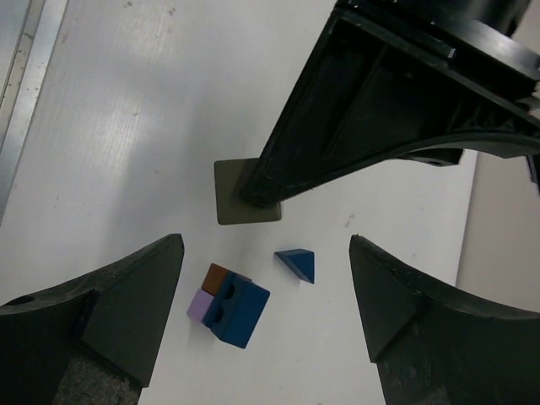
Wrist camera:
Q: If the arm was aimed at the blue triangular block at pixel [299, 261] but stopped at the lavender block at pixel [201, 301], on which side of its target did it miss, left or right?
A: Left
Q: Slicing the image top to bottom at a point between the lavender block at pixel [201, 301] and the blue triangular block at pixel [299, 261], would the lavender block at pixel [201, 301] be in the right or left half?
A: Left
